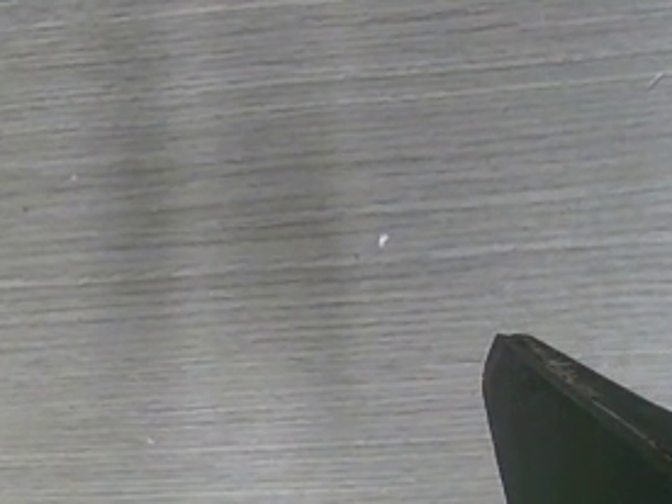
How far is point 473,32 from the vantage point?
0.892 ft

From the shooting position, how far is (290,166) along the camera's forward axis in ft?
0.903

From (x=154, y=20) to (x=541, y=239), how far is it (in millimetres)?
127

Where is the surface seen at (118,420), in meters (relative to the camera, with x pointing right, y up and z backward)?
(-0.066, -0.050, -0.282)

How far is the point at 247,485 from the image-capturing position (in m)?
0.283

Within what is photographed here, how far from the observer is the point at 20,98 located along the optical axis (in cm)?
27.5

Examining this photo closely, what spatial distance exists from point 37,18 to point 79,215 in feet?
0.196

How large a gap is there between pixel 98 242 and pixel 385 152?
8.8cm

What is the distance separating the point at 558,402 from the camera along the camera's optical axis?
12.2cm

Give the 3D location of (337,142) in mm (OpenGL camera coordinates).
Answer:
(0, 31, -275)

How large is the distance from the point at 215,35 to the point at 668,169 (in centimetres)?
13.2

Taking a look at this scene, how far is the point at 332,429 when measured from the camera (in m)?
0.281

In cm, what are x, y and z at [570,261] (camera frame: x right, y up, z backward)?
(6.5, -0.3, -27.7)

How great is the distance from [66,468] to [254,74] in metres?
0.131

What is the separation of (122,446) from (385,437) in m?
0.078

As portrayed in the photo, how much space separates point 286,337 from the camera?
0.916 feet

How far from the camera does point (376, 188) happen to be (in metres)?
0.276

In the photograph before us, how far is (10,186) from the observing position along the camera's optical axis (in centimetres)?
27.7
